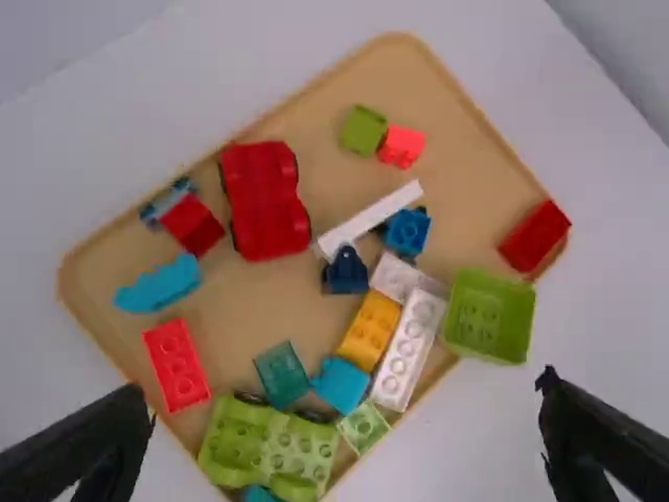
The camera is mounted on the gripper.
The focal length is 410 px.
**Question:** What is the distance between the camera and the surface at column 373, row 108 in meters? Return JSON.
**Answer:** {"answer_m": 0.378}

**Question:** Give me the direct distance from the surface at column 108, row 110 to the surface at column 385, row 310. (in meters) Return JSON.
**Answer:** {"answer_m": 0.284}

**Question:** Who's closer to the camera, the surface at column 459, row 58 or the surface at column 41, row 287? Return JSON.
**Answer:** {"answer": "surface at column 41, row 287"}

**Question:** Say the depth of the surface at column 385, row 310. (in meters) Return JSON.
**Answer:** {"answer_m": 0.330}

